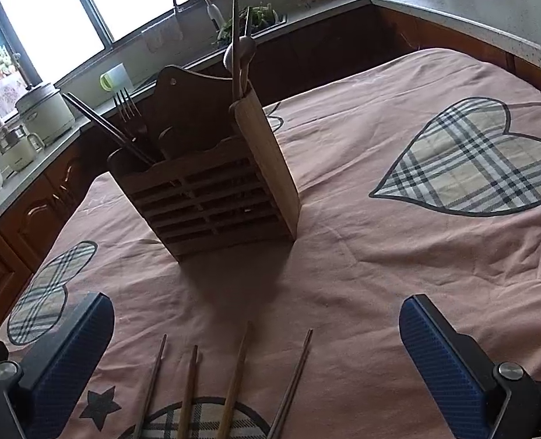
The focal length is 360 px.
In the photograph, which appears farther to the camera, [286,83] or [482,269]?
[286,83]

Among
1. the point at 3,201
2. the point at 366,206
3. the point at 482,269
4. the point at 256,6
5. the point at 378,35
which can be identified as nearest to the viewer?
the point at 482,269

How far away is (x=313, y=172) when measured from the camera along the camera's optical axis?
0.406 metres

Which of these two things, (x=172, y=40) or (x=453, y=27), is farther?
(x=172, y=40)

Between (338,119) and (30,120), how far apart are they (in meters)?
1.665

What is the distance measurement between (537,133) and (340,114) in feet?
0.948

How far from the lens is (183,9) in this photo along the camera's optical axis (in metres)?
1.618

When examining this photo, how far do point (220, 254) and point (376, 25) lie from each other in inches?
47.33

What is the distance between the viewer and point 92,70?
184.8 centimetres

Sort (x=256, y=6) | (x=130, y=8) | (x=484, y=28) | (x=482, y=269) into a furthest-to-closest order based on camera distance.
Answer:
(x=130, y=8) → (x=256, y=6) → (x=484, y=28) → (x=482, y=269)

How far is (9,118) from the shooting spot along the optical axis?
5.783 ft

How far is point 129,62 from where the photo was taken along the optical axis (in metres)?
1.815

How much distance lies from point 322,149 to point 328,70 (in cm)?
100.1

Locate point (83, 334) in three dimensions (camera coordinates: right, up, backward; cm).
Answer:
(-5.3, -3.4, -8.9)

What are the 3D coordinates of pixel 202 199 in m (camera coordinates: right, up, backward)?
(-0.062, 0.018, -0.323)

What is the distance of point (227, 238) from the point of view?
0.351 meters

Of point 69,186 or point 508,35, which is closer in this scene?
point 508,35

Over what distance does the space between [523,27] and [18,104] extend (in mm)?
2027

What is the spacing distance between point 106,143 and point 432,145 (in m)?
1.540

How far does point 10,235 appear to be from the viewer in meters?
1.019

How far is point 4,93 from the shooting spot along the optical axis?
1.750 meters

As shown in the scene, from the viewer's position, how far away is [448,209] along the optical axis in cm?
27.3

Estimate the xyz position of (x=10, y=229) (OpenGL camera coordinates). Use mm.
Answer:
(-912, -51, -1028)
